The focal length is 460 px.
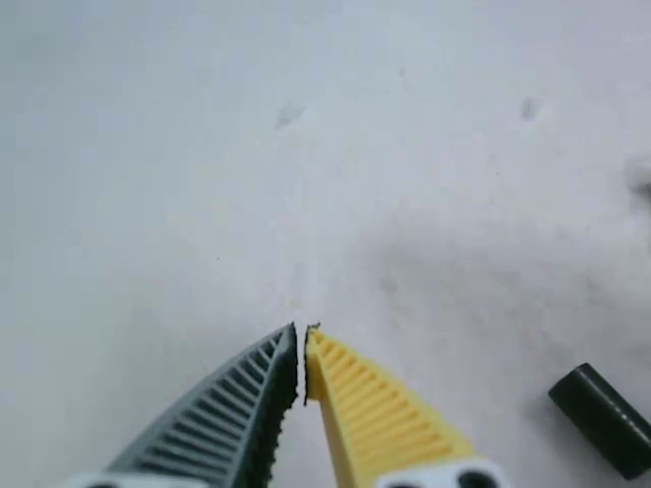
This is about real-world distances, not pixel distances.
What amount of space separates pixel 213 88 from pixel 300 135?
3.07 inches

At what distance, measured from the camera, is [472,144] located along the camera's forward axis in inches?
8.74

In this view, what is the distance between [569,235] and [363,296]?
8.8 cm

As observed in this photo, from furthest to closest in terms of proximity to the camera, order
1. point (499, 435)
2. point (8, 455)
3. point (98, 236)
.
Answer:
point (98, 236), point (8, 455), point (499, 435)

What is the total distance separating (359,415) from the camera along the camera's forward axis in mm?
96

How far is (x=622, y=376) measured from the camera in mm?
159

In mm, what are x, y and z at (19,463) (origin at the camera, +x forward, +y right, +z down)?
(191, -128, 91)

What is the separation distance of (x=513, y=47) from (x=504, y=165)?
0.259 ft

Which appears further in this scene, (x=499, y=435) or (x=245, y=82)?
(x=245, y=82)

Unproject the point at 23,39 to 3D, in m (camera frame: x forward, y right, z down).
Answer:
(0.381, -0.252, -0.173)

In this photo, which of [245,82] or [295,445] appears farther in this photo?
[245,82]

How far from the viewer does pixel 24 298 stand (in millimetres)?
236

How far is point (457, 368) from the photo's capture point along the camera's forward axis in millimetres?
173

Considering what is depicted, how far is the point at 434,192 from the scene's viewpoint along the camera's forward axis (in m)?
0.214

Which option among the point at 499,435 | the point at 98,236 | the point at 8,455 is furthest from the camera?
the point at 98,236

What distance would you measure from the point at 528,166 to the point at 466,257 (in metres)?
0.054

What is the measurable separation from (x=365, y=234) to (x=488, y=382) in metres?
0.081

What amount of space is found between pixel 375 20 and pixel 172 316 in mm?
211

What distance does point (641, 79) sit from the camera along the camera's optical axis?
218 millimetres

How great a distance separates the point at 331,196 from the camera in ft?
0.741

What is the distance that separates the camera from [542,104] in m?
0.224

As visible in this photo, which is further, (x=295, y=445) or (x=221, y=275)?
(x=221, y=275)

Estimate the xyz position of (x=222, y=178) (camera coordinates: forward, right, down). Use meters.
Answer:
(0.249, -0.057, -0.037)
